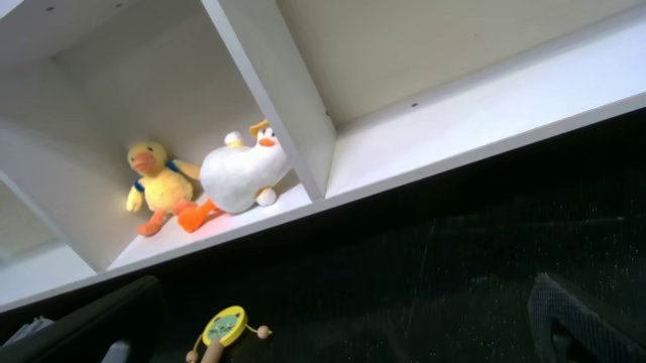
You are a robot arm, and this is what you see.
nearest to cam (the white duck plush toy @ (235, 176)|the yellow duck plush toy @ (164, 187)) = the white duck plush toy
